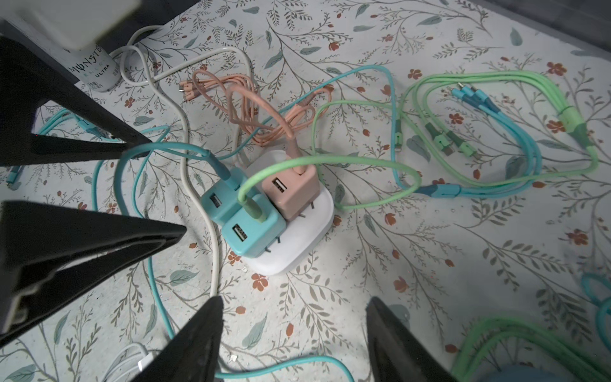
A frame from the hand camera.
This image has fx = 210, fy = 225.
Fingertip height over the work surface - 11.4 cm
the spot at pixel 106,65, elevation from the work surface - 2.9 cm
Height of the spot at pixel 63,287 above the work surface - 12.7 cm
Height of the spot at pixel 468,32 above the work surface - 0.0 cm
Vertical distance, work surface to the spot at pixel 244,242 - 7.6 cm
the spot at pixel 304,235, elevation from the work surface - 3.0 cm
